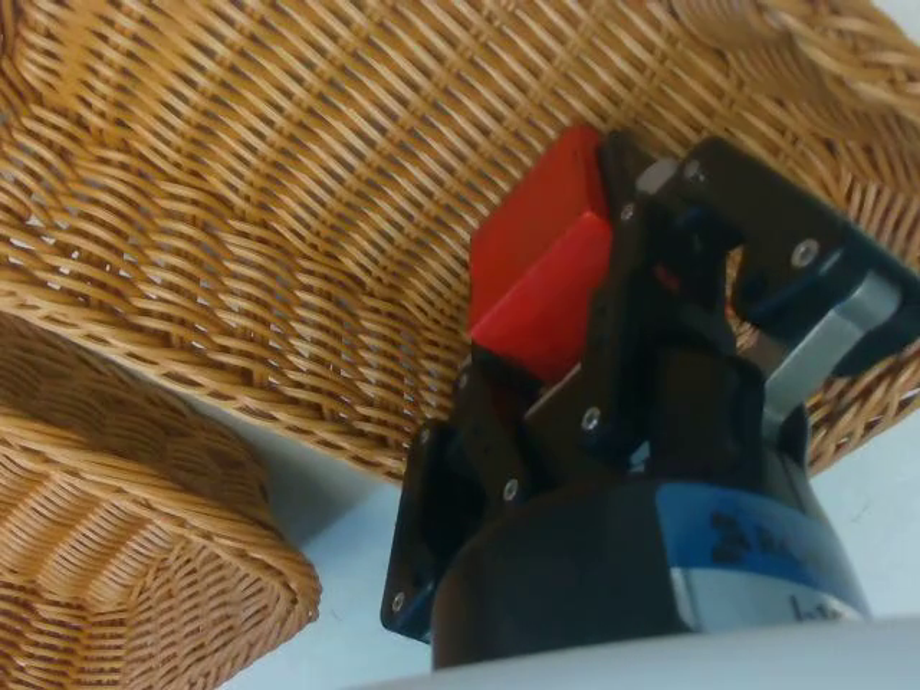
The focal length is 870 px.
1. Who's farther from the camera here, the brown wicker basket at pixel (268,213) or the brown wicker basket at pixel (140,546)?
brown wicker basket at pixel (140,546)
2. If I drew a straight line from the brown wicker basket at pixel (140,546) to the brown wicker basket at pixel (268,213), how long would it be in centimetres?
19.6
